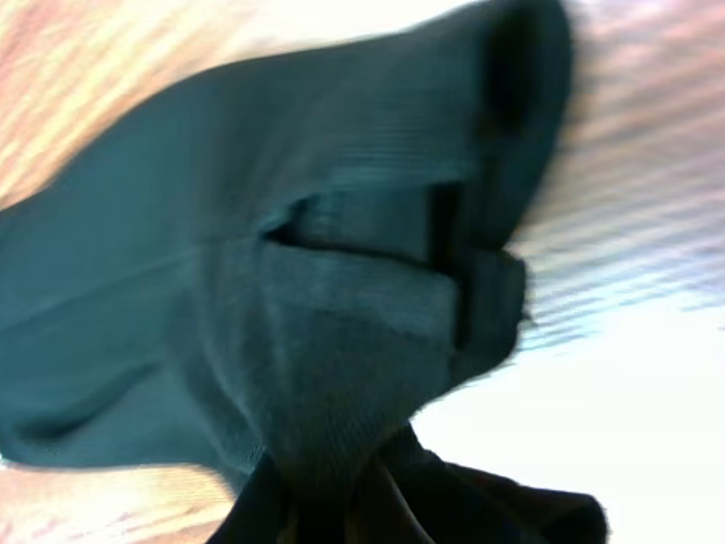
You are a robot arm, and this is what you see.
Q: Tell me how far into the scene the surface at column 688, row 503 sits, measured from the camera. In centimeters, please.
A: Roughly 20.9 cm from the viewpoint.
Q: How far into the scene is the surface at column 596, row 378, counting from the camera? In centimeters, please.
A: Close to 19.9 cm.
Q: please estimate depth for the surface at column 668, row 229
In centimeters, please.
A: Close to 17.0 cm.
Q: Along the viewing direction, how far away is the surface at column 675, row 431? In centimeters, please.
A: That's 19.8 cm.
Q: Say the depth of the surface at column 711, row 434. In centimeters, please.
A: Estimated at 19.4 cm.
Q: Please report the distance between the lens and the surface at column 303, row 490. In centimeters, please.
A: Depth: 6.8 cm.
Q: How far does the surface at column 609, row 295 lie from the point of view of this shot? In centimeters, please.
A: Looks like 18.4 cm.
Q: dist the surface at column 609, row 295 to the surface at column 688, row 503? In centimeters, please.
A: ~9.7 cm
